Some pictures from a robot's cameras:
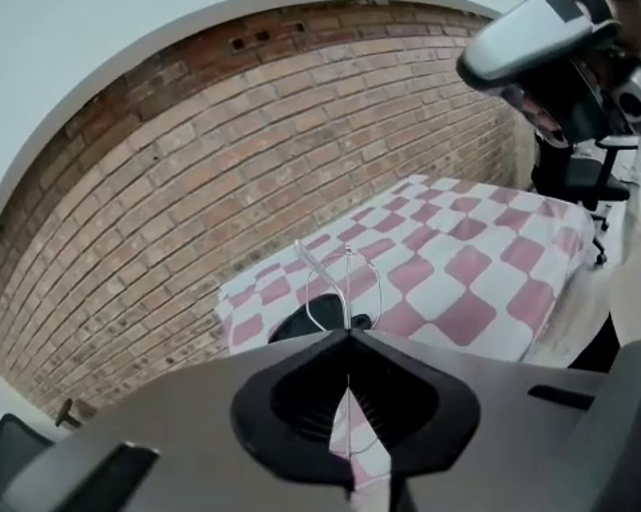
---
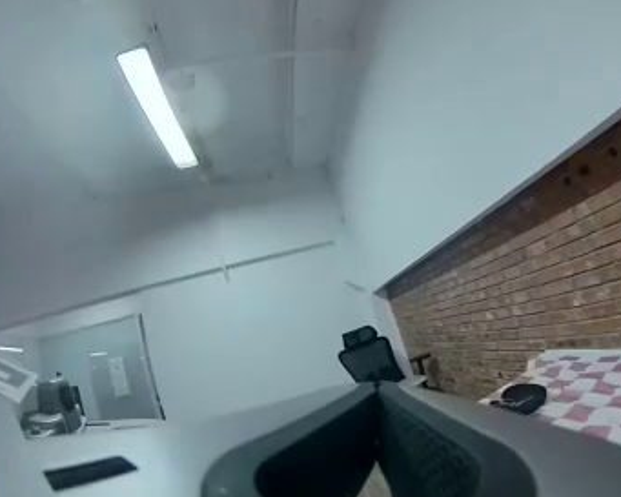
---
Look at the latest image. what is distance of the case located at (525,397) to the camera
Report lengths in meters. 0.576 meters.
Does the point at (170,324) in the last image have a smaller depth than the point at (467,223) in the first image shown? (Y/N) N.
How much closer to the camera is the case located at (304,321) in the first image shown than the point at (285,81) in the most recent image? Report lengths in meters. 1.901 meters.
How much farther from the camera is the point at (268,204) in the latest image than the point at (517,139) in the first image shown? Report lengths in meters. 2.417 meters.
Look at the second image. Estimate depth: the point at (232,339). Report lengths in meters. 2.856 meters.
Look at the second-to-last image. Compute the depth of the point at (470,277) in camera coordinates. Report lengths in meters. 0.291 meters.
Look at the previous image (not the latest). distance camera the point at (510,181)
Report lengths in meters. 1.009 meters.
